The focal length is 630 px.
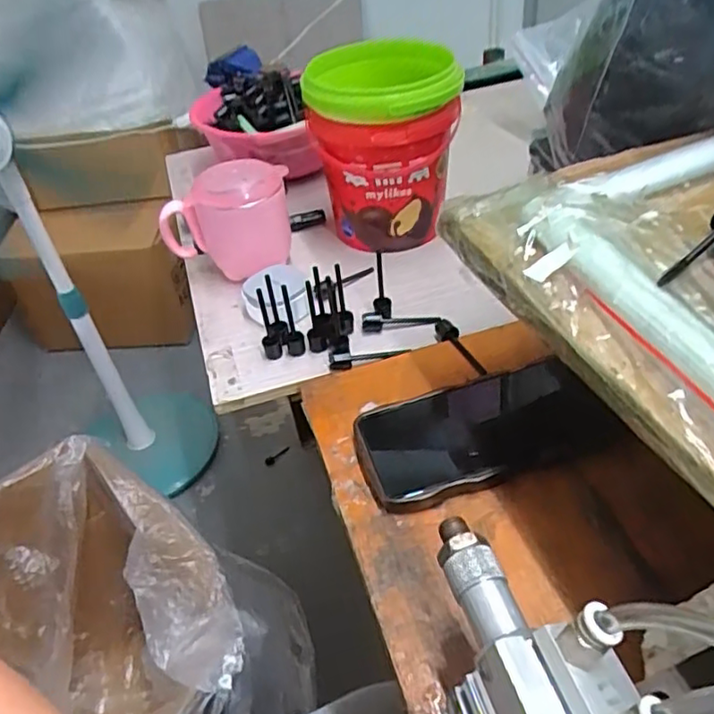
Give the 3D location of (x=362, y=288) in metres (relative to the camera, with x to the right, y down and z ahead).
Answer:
(0.005, -0.062, 0.568)

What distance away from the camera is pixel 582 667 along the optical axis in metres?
0.217

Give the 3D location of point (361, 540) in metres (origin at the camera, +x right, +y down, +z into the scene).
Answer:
(0.003, 0.108, 0.369)

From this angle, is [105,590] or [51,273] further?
[51,273]

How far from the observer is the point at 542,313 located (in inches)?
11.86

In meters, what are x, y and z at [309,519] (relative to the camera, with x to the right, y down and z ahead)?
(-0.096, 0.325, 1.260)

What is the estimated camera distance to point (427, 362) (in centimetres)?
47.9

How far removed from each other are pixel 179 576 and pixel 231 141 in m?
0.472

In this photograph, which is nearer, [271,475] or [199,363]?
[271,475]

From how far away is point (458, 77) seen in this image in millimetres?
520

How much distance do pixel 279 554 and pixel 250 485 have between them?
0.162 meters

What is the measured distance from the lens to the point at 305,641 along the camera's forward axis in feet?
2.616

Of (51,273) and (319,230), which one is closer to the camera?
(319,230)

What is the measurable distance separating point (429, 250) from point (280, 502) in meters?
0.832

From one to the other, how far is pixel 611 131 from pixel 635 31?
2.98 inches

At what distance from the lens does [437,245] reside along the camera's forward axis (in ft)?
1.954

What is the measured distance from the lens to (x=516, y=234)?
0.337 metres

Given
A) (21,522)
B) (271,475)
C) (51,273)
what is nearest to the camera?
(21,522)

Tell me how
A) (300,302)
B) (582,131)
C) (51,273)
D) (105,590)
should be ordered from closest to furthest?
(582,131)
(300,302)
(105,590)
(51,273)

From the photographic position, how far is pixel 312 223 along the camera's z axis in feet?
2.116

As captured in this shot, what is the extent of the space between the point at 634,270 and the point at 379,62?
0.414 m

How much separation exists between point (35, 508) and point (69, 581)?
0.116 metres

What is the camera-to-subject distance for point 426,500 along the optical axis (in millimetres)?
377
